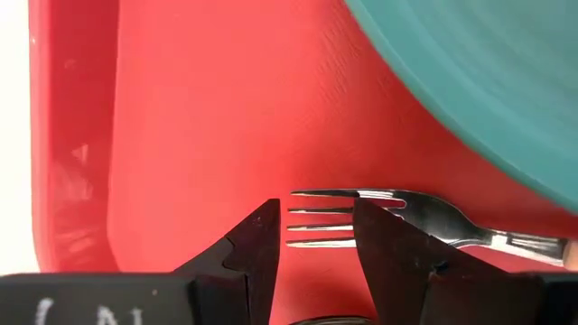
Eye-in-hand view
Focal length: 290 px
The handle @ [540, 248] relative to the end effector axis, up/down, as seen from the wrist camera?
down 6 mm

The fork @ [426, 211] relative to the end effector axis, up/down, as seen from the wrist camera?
up 4 mm

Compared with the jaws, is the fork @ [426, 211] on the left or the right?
right

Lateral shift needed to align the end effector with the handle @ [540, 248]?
right 76 mm

